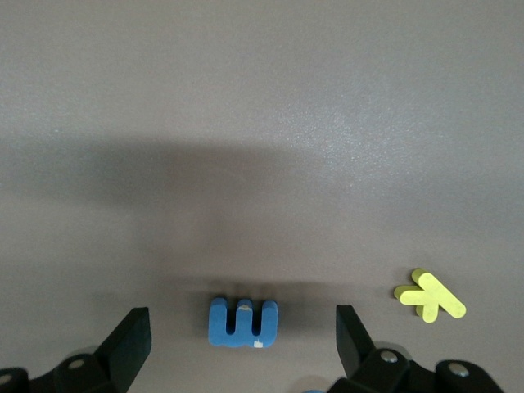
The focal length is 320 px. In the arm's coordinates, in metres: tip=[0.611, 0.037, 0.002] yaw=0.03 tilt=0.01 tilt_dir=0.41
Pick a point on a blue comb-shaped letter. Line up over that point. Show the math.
Blue comb-shaped letter: pixel (244, 335)
Spot straight below the gripper: (243, 311)
Offset right in the image: about 0.001 m
Offset up in the image: about -0.013 m
Image right, in the arm's axes = (cos(yaw), sin(yaw)) = (cos(0.03), sin(0.03)) = (1.000, 0.030)
Image up, in the arm's axes = (-sin(yaw), cos(yaw)) = (-0.030, 1.000)
Move = offset right * image right + offset up * image up = 0.001 * (1.000, 0.030) + (-0.013) * (-0.030, 1.000) = (0.001, -0.013) m
Goal = tip + move = (0.611, 0.037) + (0.001, -0.013) = (0.612, 0.024) m
Distance to move = sqrt(0.001^2 + (-0.013)^2) = 0.013 m
Already lined up (within 0.02 m)? 0.013 < 0.02, so yes
